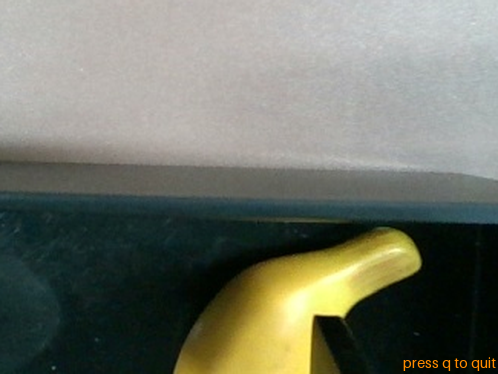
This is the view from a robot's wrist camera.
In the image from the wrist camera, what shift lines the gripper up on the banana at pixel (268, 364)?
Right 3.9 centimetres and down 1.3 centimetres
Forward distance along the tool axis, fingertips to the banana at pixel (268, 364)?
Around 1.6 centimetres
